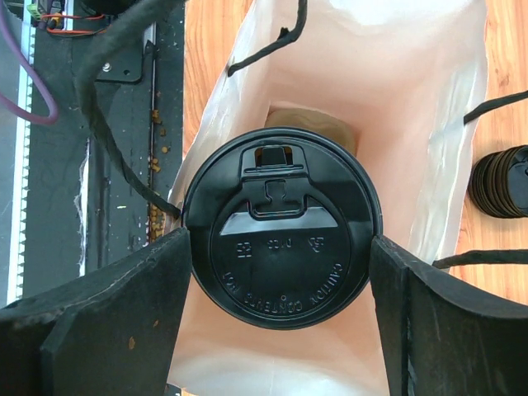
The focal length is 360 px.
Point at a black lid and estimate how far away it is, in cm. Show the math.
Location: (284, 222)
Opposite edges: (263, 128), (305, 326)
Apparent size = sqrt((305 - 263)**2 + (326 - 128)**2) = 202 px
True size ~ 8.3 cm
Distance from the camera = focal length * true size / apparent size = 360 * 8.3 / 202 = 14.8 cm
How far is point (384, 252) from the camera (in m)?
0.119
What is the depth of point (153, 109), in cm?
41.0
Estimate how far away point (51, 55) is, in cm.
37.4
